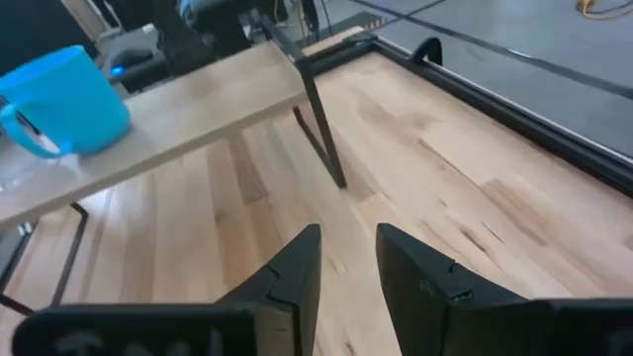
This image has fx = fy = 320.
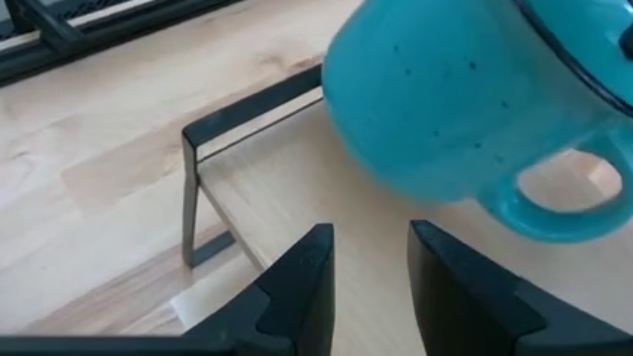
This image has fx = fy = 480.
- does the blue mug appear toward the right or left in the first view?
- left
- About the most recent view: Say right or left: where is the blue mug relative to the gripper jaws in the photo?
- right
